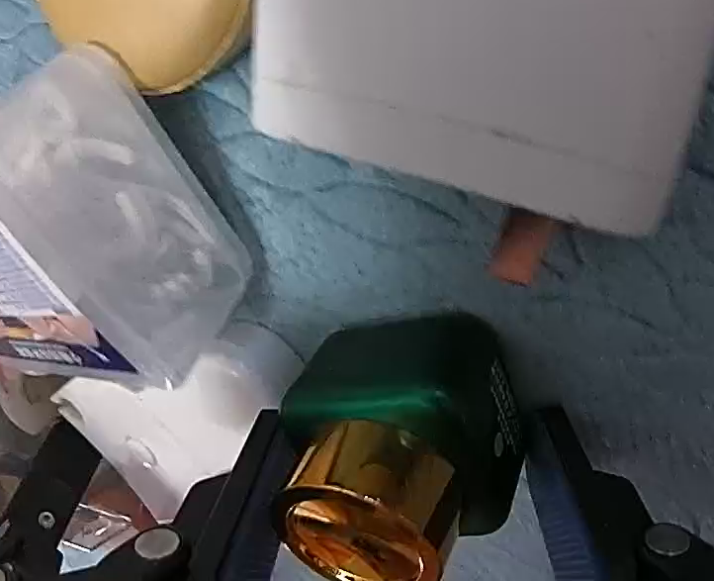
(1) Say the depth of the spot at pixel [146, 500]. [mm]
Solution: That's 173 millimetres.
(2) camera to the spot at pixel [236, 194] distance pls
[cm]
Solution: It's 11.8 centimetres away.
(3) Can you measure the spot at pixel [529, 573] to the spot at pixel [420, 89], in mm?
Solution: 134 millimetres
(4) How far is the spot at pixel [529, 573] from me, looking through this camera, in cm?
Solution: I'd estimate 14.6 centimetres.
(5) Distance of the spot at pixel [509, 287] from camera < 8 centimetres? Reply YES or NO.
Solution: NO
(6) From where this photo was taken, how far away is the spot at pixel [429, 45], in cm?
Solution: It's about 5.9 centimetres away.
